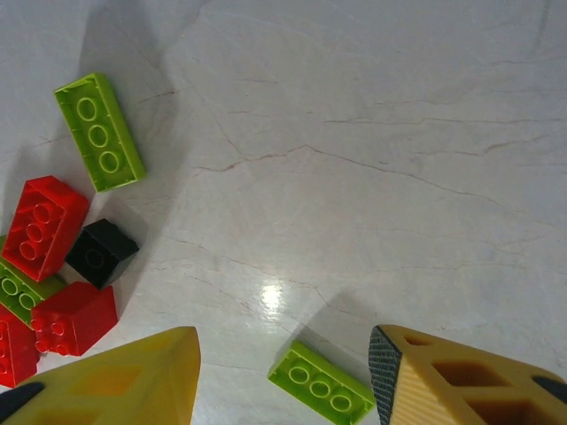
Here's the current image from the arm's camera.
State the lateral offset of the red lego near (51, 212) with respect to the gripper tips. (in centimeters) left by 14.4 cm
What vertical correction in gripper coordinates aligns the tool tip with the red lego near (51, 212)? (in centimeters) down by 2.1 cm
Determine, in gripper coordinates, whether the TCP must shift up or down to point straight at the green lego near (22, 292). down
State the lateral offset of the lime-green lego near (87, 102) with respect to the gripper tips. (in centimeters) left by 11.5 cm
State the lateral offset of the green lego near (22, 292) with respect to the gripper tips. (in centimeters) left by 18.5 cm
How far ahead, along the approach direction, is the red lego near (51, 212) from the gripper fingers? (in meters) 0.125 m
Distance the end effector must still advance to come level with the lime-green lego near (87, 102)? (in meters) 0.142 m
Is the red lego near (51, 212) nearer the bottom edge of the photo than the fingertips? no
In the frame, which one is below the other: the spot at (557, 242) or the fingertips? the fingertips
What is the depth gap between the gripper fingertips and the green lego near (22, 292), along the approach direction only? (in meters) 0.127 m
